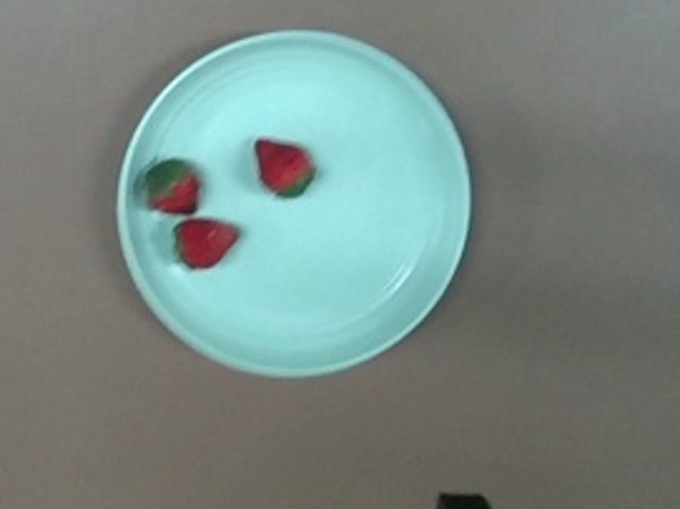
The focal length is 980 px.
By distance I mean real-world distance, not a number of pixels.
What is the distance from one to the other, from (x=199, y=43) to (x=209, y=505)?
285 millimetres

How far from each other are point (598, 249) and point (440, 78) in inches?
5.51

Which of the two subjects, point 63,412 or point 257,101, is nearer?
point 257,101

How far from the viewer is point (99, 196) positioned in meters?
0.563

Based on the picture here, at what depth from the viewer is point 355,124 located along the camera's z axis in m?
0.564

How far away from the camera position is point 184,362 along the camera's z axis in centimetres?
59.2

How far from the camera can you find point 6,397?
0.585 meters

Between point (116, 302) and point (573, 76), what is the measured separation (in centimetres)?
29.8

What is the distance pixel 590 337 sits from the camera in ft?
2.017

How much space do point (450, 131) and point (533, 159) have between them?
0.063 m

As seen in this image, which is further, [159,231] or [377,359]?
[377,359]

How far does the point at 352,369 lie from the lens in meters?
0.604

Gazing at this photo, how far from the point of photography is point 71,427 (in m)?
0.594

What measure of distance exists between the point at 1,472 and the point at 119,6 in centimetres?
29.7

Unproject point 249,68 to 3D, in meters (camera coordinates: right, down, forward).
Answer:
(-0.052, -0.106, 0.545)

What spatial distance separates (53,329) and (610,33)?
370 millimetres

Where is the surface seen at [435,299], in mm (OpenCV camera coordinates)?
(53, 25, 574)

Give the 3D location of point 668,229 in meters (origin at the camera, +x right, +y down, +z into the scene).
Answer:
(0.191, -0.016, 0.604)

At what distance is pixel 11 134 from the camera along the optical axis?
0.548 m

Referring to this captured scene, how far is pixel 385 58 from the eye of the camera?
53.6 centimetres
